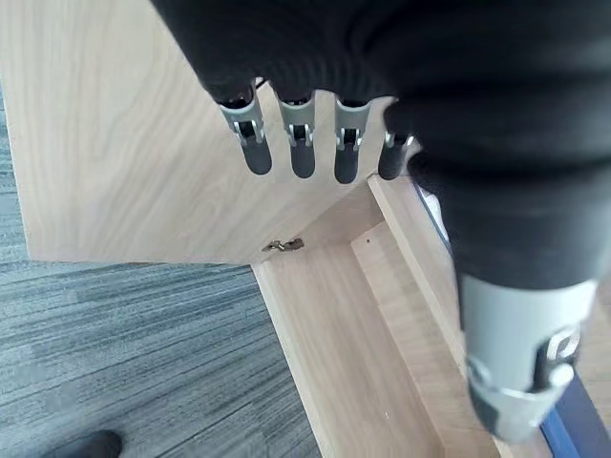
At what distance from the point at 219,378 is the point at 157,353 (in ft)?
0.396

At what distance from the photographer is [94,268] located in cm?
52.8

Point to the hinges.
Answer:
(284, 246)

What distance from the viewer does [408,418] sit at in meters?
0.684

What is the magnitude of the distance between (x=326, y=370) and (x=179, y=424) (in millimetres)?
283

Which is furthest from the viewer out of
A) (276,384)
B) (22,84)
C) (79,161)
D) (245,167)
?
(276,384)

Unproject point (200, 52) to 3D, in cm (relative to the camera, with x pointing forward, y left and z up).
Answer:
(7.4, 2.7, 4.8)

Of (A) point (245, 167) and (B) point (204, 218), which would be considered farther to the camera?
(B) point (204, 218)

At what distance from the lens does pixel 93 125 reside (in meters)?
0.246

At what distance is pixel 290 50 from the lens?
6.8 centimetres

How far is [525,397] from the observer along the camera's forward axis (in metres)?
0.066

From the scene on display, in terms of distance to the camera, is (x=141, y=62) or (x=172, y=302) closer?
(x=141, y=62)

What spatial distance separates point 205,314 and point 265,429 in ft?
0.820

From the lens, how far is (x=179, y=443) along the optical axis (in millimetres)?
493

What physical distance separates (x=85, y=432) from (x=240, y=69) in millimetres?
568

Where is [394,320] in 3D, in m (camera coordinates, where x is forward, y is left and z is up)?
(0.746, -0.212, -0.184)

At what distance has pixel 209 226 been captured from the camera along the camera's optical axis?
457mm

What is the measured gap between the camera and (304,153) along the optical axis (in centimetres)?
17.3
